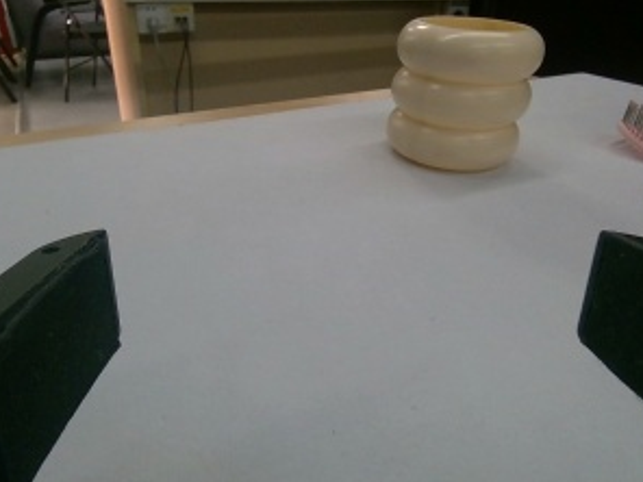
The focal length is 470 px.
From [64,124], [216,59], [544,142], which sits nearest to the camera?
[544,142]

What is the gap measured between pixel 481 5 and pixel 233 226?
157.5 cm

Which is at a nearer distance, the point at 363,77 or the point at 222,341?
the point at 222,341

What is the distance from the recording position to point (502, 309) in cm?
23.2

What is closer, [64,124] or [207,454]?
[207,454]

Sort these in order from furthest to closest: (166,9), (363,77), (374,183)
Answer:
(363,77)
(166,9)
(374,183)

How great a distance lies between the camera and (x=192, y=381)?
18.3 centimetres

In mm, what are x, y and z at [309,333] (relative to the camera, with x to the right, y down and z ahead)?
(-6, 41, 211)

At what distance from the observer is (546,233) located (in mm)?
298

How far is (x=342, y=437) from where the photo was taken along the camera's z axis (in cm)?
16.6

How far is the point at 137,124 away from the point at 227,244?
0.945 ft

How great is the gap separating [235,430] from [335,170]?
0.777 ft

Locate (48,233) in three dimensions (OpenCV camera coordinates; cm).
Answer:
(-16.1, -0.4, 26.8)

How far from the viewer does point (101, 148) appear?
0.381 meters

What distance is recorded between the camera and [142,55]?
4.703 ft

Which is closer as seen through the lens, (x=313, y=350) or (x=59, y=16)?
(x=313, y=350)

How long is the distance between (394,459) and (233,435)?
5.6cm

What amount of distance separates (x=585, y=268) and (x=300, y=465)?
0.197 metres

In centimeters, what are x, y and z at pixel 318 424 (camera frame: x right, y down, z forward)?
(-0.1, 6.6, 17.0)

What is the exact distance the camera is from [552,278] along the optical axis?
256 millimetres

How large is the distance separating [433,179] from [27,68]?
3524 millimetres

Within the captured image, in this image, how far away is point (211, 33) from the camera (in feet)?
4.942

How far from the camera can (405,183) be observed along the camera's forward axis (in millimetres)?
350
